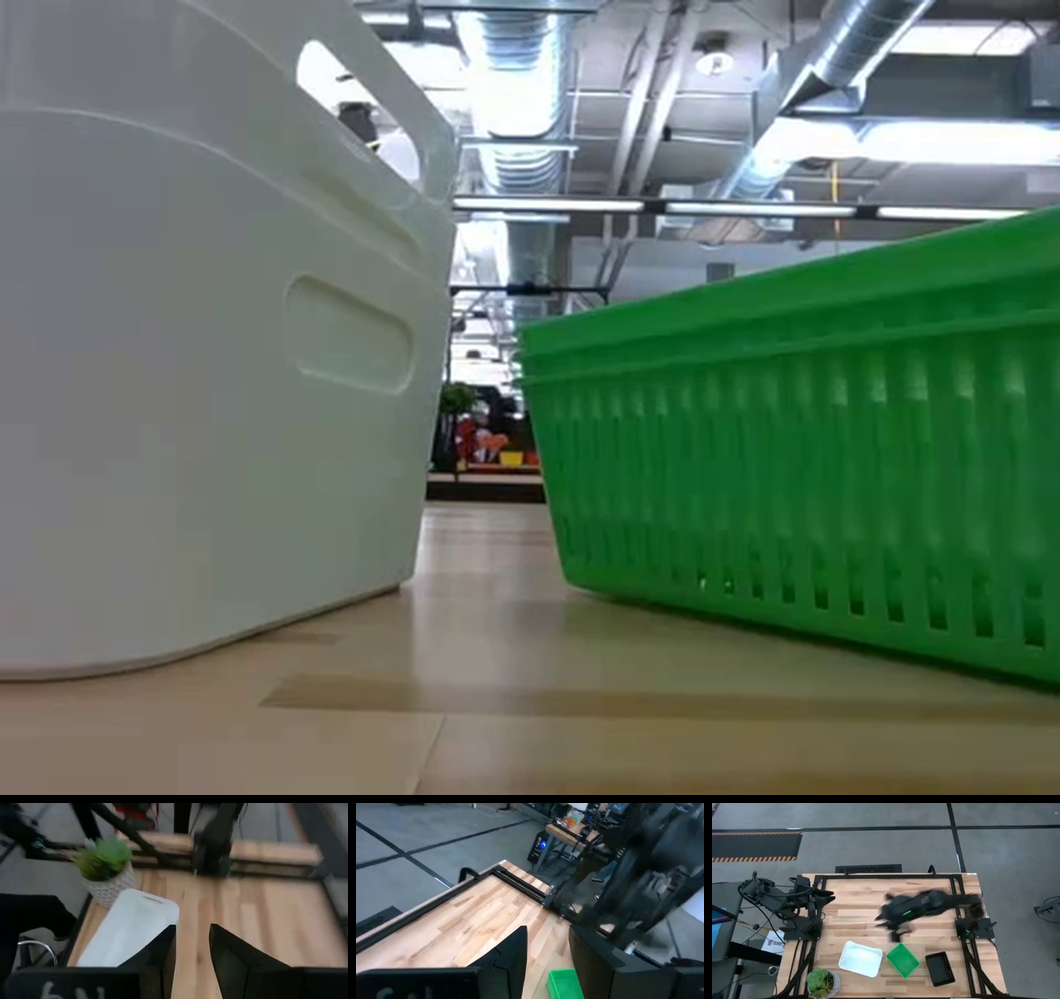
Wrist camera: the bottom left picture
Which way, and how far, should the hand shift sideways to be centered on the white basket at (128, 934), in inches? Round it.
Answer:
left by 4 inches
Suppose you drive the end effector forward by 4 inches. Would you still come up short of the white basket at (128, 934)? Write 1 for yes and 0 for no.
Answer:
1
